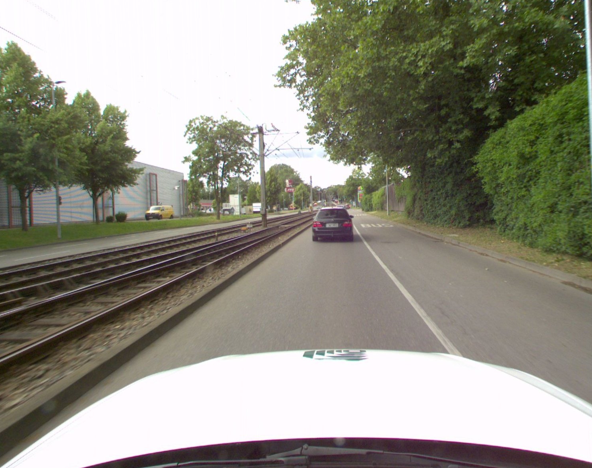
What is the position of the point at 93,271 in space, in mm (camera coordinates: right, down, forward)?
(-5360, 954, 11006)

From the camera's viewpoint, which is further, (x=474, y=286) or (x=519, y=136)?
(x=519, y=136)

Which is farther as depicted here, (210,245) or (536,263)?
(210,245)

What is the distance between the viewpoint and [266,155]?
29.5 m

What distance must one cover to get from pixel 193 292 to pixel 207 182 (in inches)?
1840

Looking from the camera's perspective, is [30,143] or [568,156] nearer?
[568,156]

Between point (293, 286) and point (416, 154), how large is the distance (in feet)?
72.4

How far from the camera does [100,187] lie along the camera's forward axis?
125 ft

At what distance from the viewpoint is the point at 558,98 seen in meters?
8.57

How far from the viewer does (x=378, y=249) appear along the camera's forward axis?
1320cm

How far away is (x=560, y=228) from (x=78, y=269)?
1169 cm

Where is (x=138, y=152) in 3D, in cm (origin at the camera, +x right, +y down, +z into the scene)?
(-1523, -792, 3875)

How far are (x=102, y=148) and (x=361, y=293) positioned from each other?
3567 centimetres

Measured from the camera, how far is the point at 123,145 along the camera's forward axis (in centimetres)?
4070

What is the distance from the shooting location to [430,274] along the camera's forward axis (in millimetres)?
8187

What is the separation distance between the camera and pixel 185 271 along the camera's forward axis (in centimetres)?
989

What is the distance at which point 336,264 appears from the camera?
1020cm

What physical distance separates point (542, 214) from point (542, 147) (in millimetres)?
1680

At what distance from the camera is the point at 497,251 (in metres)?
10.4

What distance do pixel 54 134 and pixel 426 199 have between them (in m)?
25.4

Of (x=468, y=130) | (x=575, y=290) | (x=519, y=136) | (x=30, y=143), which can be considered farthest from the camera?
(x=30, y=143)

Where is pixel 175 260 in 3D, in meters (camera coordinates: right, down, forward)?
(-3.35, 0.71, 11.38)

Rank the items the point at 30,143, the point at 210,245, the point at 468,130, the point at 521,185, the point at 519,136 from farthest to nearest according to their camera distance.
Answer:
the point at 30,143, the point at 210,245, the point at 468,130, the point at 521,185, the point at 519,136
